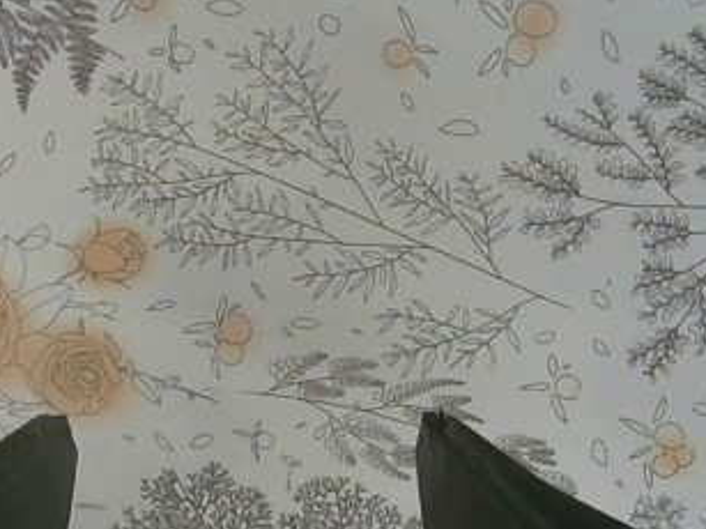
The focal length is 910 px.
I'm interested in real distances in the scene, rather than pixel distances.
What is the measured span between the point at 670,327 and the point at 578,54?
0.090m

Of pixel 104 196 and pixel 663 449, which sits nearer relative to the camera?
pixel 104 196

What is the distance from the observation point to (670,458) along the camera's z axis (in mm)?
298

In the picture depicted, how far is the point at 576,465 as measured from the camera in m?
0.296

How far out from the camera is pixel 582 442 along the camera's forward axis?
0.295 meters

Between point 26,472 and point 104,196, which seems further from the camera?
point 104,196

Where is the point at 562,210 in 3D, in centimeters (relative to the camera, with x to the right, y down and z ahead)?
(6.4, -1.6, 28.9)

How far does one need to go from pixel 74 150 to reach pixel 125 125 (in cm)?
1.7

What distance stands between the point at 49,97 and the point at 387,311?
123 millimetres

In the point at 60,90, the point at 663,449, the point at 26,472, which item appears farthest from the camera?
the point at 663,449

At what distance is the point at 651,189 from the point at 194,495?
0.566 ft

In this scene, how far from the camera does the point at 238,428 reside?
0.284m

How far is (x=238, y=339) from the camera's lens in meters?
0.282

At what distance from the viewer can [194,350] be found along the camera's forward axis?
28.1cm

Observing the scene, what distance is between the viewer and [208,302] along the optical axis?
0.920ft

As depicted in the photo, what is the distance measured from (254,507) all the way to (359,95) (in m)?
0.134

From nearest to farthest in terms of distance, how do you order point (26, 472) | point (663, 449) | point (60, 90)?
point (26, 472) < point (60, 90) < point (663, 449)

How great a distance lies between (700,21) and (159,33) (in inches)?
6.43

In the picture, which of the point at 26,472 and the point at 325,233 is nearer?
the point at 26,472

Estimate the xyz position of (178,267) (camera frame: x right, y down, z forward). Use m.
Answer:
(-0.055, 0.001, 0.279)

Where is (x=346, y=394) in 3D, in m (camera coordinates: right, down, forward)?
(-0.003, 0.041, 0.287)

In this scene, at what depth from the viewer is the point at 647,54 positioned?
28.8 cm

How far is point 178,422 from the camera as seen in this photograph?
282 mm
